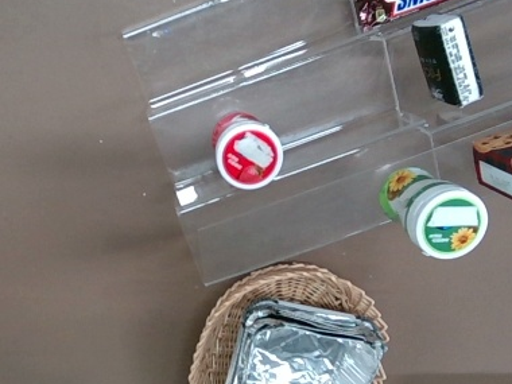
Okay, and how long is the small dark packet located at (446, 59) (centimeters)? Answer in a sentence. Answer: In the real world, the longest dimension of the small dark packet located at (446, 59) is about 7.7 centimeters.
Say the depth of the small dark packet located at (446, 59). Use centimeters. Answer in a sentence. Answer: From where the picture was taken, the small dark packet located at (446, 59) is about 42.3 centimeters away.
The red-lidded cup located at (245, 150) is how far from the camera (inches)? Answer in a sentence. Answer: Measured from the camera, the red-lidded cup located at (245, 150) is 16.4 inches away.
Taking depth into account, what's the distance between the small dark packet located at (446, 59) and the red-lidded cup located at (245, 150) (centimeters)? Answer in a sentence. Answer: The small dark packet located at (446, 59) and the red-lidded cup located at (245, 150) are 17.4 centimeters apart.
